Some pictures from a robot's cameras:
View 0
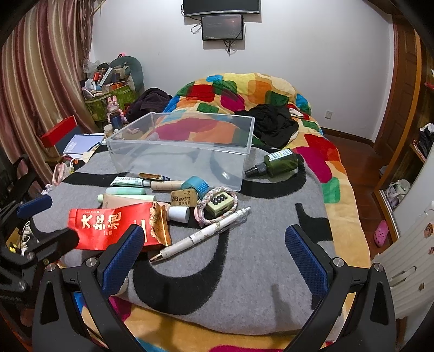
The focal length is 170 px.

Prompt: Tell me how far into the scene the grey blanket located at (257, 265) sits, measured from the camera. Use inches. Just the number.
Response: 6.5

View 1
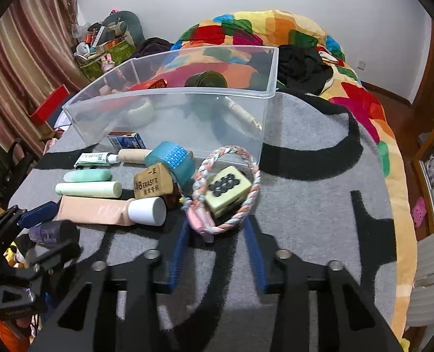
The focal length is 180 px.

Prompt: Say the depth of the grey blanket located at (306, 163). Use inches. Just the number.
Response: 6.0

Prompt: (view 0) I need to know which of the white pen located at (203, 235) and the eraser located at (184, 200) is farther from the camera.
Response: eraser

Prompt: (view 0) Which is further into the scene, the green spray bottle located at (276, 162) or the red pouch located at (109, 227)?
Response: green spray bottle

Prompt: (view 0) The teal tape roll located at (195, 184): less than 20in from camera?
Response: yes

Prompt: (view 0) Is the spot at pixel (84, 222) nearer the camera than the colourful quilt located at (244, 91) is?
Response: yes

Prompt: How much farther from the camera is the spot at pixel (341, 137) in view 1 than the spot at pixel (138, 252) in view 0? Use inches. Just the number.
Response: 2.7

